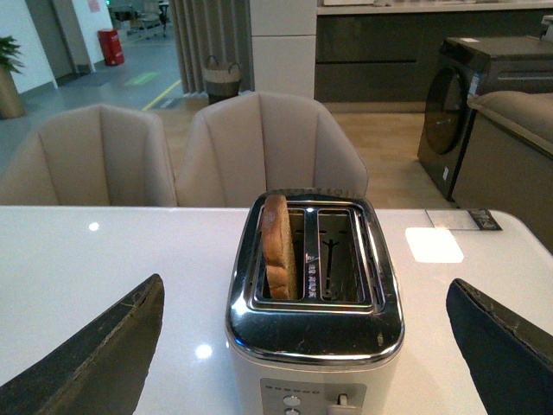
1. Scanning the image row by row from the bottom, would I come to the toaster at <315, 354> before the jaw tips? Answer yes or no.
yes
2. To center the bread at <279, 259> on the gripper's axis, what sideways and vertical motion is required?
left 0.006 meters / down 0.124 meters
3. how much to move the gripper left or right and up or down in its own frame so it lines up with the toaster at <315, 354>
right 0.021 meters / down 0.152 meters
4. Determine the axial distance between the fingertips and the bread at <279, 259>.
about 0.172 meters
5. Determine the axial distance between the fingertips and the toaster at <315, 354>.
about 0.094 meters
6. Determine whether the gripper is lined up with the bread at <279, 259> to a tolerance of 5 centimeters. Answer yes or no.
no
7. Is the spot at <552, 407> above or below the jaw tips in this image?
below
